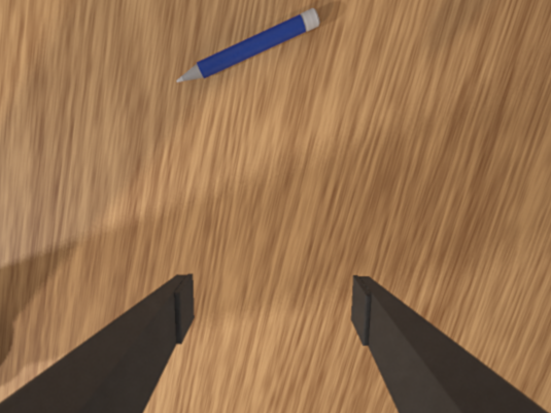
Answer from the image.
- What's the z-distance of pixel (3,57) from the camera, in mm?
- Approximately 220 mm.
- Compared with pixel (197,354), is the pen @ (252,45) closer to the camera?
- yes
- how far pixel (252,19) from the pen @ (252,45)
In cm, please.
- Roughly 2.0 cm in a straight line.
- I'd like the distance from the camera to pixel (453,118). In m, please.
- Close to 0.225 m.
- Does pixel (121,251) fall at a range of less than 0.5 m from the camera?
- yes
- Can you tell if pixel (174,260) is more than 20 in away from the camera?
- no
